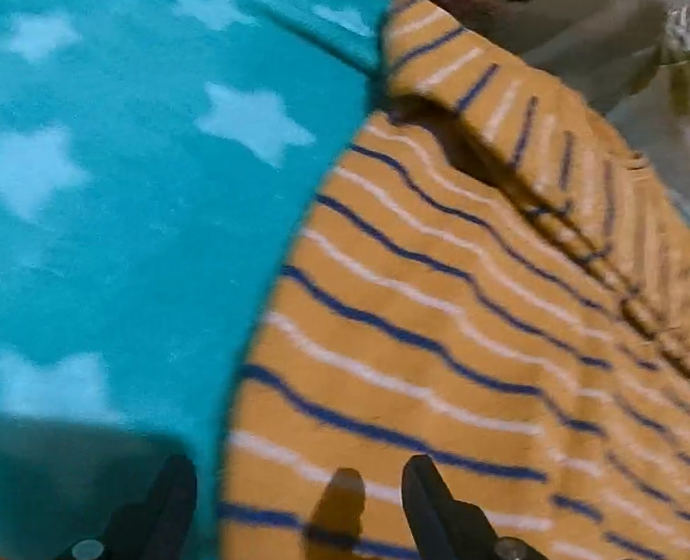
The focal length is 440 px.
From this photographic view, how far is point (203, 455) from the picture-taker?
123 millimetres

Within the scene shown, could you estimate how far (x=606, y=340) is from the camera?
0.727 ft

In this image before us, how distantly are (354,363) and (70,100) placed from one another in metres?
0.173

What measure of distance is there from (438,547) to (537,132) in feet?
0.952

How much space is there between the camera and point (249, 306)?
152 mm

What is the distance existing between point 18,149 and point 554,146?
0.325 metres

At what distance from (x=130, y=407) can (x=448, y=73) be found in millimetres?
262

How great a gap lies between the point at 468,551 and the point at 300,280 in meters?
0.111

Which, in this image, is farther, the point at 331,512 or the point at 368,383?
the point at 368,383

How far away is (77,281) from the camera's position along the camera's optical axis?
13.2cm

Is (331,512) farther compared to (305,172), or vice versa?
(305,172)

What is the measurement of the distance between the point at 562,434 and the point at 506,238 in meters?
0.102

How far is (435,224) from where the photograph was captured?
20.2 cm

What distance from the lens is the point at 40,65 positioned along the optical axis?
0.543ft

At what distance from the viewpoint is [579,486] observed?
165mm

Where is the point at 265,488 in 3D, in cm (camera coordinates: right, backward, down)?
(-2.3, -11.8, 6.1)

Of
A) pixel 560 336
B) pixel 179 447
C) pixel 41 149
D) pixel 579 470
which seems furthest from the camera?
pixel 560 336

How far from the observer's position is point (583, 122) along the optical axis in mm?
334

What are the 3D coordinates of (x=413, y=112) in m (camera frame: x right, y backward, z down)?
(0.041, -0.244, -0.099)

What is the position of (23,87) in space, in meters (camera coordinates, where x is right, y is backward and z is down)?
(-0.150, -0.157, -0.102)

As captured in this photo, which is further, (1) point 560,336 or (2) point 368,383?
(1) point 560,336

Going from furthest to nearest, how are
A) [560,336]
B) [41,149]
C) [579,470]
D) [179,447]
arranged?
[560,336]
[579,470]
[41,149]
[179,447]

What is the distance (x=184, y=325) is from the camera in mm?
140
